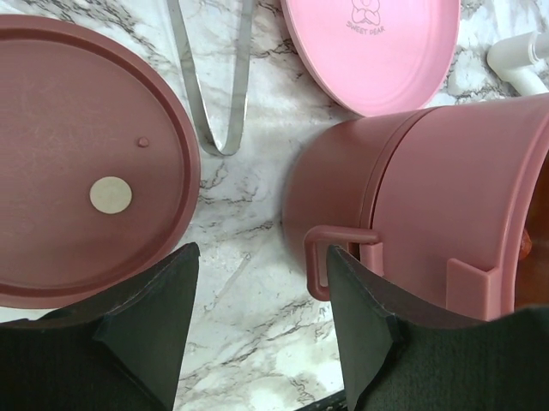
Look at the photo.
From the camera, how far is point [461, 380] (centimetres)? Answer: ~4.8 centimetres.
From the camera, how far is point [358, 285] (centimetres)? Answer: ~9.6 centimetres.
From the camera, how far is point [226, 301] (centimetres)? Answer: ~24.9 centimetres.
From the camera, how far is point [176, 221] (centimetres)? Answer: ~20.5 centimetres.
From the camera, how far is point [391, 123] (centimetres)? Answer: ~19.7 centimetres.
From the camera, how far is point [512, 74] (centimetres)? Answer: ~38.9 centimetres.
